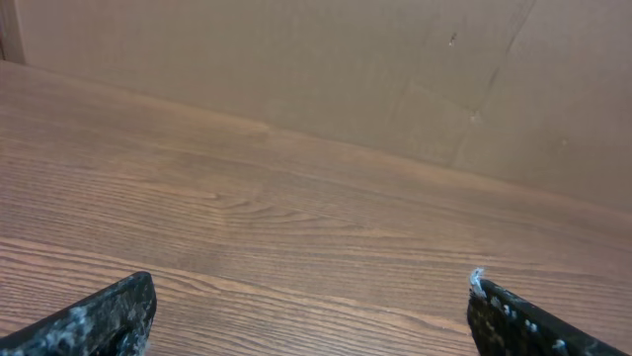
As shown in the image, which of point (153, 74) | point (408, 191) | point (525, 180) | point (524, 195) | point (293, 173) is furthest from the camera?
point (525, 180)

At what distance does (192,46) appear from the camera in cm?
55.2

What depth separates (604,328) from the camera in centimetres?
36.0

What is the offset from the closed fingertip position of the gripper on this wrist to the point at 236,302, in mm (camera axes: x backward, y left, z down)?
(-180, 68, 72)

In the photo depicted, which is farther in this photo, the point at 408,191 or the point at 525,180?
the point at 525,180

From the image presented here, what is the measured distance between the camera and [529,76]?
567mm

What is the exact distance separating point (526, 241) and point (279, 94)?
1.543ft

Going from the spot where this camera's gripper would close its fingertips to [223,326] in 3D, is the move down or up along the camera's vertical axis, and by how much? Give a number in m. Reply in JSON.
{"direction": "down", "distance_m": 0.084}

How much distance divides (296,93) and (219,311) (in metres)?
0.420

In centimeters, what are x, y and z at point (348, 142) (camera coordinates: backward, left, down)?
(-63.2, -6.1, -7.0)

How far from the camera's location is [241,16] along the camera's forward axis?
0.527m

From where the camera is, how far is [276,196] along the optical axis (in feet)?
1.379

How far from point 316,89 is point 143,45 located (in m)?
0.309

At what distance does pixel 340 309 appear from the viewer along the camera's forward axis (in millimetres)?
296

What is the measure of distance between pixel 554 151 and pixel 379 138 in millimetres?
353

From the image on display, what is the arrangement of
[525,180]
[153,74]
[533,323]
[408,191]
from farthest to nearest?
1. [525,180]
2. [153,74]
3. [408,191]
4. [533,323]

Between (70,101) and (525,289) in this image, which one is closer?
(525,289)

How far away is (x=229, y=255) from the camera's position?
1.037 feet

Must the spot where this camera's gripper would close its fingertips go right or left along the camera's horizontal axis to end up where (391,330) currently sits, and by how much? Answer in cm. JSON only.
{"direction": "right", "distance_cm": 6.8}

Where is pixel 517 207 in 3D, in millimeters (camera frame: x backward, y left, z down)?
(-570, -360, 51)

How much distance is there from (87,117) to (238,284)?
0.378 m

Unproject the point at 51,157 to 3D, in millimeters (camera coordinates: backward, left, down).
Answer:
(-376, 314, -25)

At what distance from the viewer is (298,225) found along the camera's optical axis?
38.1cm

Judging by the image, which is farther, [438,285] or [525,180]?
[525,180]

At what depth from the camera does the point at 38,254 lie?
267mm

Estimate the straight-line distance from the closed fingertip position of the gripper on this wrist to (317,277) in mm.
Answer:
234

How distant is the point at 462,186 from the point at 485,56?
22.9 cm
